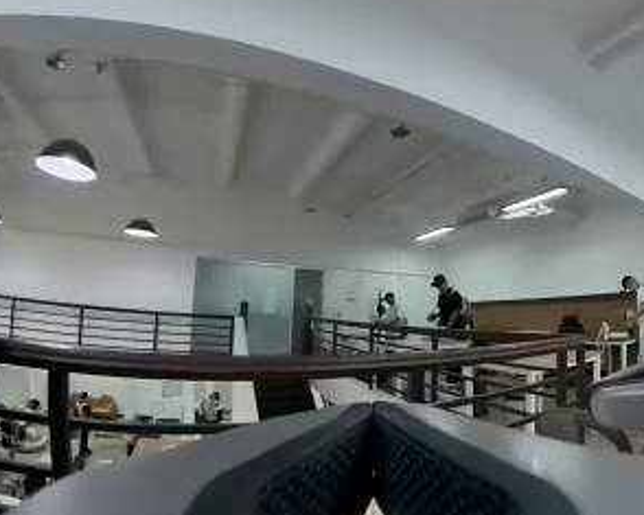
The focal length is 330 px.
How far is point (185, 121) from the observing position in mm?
4433

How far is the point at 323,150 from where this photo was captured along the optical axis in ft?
16.02

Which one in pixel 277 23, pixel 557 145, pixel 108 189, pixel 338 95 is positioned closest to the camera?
pixel 277 23

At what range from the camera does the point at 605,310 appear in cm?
396.5

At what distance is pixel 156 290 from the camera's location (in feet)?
20.68

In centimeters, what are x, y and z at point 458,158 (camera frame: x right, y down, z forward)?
(202.3, -148.2, 452.6)

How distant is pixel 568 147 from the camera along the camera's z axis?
1.84m

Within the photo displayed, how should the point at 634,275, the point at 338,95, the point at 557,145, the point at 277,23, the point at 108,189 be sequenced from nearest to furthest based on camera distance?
the point at 277,23, the point at 338,95, the point at 557,145, the point at 634,275, the point at 108,189

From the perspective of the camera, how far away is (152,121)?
4407 mm

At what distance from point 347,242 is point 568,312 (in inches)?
178.72

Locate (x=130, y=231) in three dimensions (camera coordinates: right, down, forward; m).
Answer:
(-3.284, -0.424, 5.360)

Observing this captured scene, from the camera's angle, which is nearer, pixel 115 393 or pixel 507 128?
pixel 507 128

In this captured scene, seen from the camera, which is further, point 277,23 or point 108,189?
point 108,189

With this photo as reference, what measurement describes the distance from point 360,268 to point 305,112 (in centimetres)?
381.9

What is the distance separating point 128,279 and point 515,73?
689.5cm

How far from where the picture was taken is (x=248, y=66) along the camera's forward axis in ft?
4.32

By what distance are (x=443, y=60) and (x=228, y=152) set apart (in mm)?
4325

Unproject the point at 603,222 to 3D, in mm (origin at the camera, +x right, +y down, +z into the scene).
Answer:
(4609, -551, 4276)

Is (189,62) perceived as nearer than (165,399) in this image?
Yes

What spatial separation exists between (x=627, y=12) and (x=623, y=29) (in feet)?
0.54

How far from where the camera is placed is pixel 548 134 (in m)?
1.78

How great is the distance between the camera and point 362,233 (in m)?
7.17

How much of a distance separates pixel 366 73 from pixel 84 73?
153.11 inches
